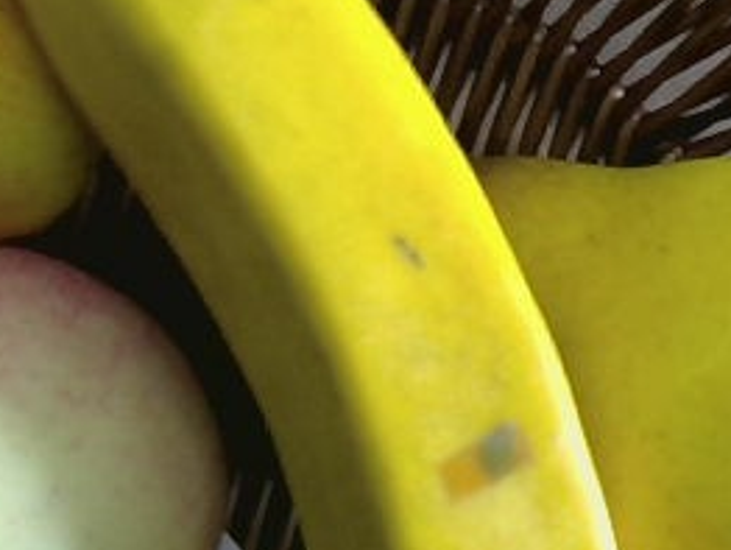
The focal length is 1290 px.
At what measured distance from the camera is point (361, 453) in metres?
0.15

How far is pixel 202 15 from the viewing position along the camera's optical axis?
14.8 centimetres

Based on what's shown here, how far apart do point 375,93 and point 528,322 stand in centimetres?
3.2

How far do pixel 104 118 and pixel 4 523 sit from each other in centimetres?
4.9

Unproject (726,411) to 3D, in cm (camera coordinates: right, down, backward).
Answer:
(4.6, 1.8, -16.2)

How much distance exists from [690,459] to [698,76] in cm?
7.6

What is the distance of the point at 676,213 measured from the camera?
175 mm

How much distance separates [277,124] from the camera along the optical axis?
147 mm

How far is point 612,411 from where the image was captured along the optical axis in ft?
0.55

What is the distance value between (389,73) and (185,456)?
2.35 inches

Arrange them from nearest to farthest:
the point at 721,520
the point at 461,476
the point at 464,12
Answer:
1. the point at 461,476
2. the point at 721,520
3. the point at 464,12

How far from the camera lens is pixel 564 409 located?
0.487 feet

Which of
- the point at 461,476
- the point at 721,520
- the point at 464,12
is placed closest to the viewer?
the point at 461,476

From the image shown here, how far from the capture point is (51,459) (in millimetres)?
165

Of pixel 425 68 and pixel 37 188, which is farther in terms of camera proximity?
pixel 425 68

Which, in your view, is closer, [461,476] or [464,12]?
[461,476]

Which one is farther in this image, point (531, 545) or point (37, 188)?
point (37, 188)

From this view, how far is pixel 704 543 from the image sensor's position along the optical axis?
0.542 feet

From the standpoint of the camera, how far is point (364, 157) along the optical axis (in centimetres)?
14.7

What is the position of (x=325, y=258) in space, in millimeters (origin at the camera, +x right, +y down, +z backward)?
(-4, -2, -145)

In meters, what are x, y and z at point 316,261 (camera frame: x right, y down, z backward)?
(-0.005, -0.002, -0.146)
